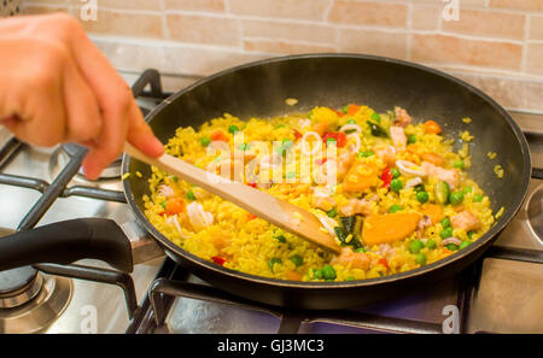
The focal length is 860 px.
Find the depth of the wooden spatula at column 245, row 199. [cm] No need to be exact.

59 centimetres.

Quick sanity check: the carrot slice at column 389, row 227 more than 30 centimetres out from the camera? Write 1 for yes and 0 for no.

1

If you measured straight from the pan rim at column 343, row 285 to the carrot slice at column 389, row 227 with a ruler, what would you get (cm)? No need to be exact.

11 centimetres.

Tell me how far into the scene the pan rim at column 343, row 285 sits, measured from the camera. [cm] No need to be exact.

53 centimetres.

